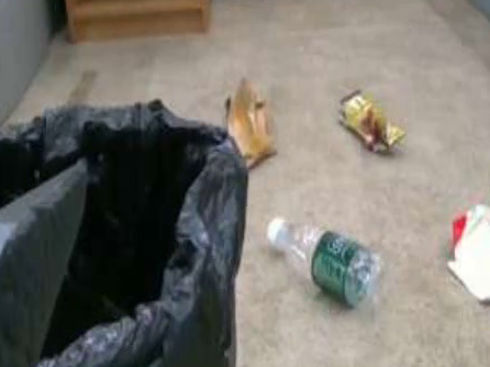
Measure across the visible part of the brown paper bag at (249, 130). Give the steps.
True size ≈ 16.2 cm
Opposite edges: (241, 80), (255, 166)
Size in pixels = sqrt((255 - 241)^2 + (166 - 80)^2) = 87 px
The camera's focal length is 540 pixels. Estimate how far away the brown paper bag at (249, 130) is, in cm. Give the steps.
Distance from the camera = focal length * true size / size in pixels = 540 * 16.2 / 87 = 100.6 cm
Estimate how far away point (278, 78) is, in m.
1.274
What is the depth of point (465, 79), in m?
1.226
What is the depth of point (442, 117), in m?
1.088
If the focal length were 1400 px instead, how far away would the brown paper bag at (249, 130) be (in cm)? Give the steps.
Distance from the camera = focal length * true size / size in pixels = 1400 * 16.2 / 87 = 260.7 cm
